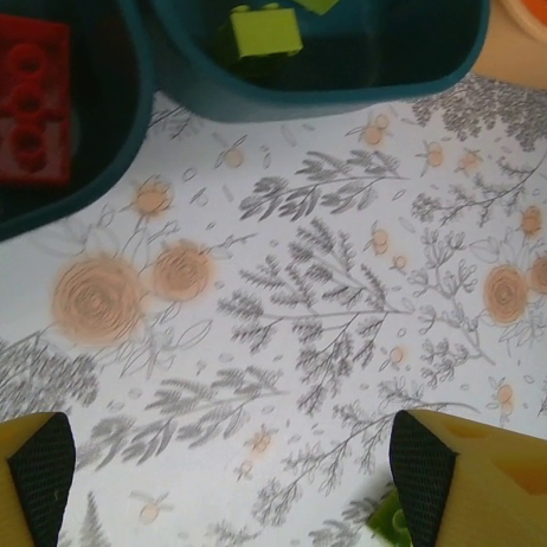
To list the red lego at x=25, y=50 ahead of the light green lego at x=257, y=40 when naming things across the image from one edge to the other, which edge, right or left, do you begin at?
left
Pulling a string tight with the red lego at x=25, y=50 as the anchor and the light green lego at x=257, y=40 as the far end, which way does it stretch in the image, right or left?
right
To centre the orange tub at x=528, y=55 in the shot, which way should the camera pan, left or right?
right
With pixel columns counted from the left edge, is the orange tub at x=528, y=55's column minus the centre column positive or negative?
positive
